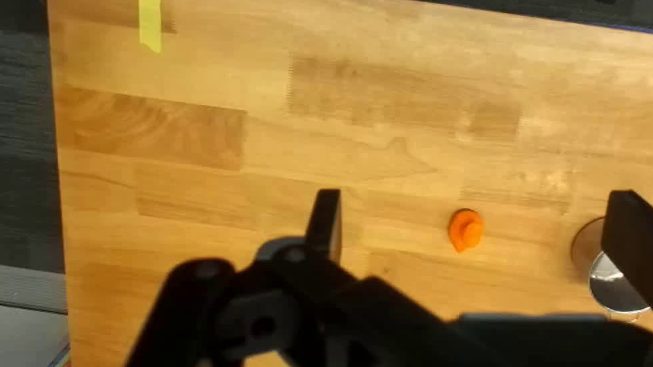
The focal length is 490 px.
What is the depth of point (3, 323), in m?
1.52
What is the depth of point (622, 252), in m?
0.15
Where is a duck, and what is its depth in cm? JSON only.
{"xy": [465, 230], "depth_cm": 58.8}
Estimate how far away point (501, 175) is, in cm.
58.5
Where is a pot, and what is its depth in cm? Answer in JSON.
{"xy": [613, 287], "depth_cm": 60.4}
